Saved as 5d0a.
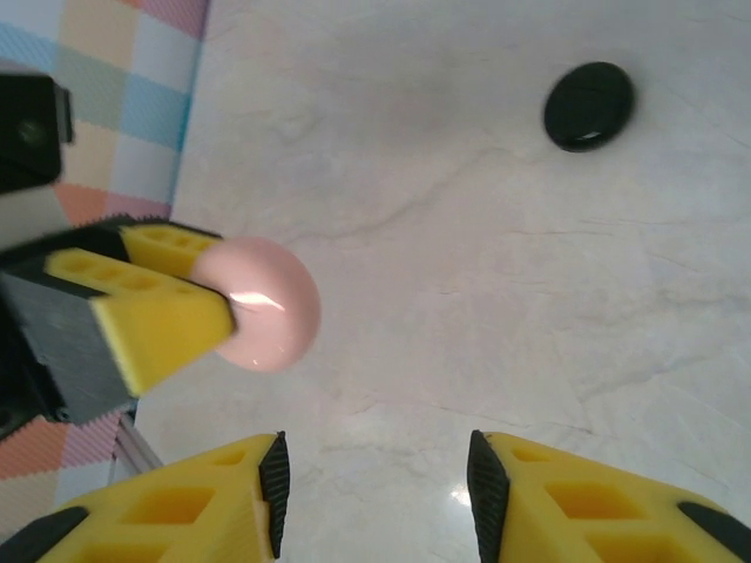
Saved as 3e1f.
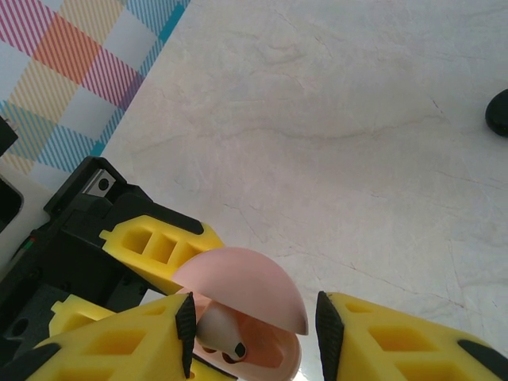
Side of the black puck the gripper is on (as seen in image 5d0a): left
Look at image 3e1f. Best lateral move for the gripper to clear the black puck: left.
